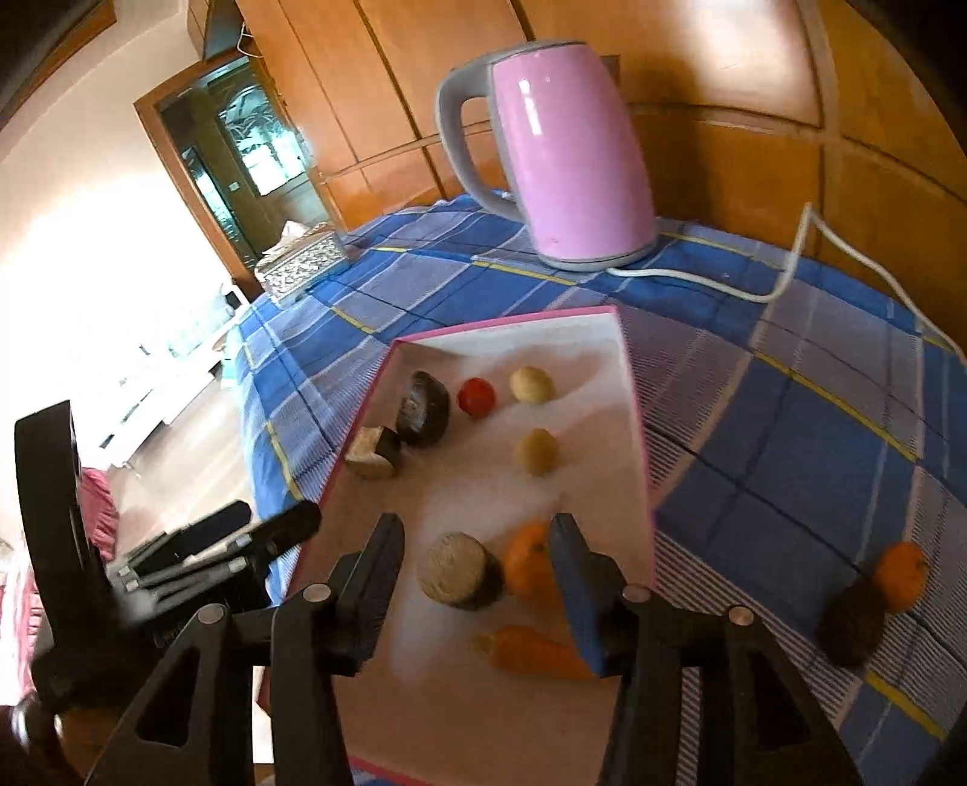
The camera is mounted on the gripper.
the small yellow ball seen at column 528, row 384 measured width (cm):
3
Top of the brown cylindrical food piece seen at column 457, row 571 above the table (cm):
3
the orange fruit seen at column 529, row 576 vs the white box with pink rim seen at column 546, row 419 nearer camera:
orange fruit
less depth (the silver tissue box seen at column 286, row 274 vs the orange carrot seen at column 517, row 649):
orange carrot
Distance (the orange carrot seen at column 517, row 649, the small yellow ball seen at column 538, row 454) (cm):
10
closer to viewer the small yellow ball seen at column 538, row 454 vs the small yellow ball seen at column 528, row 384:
small yellow ball seen at column 538, row 454
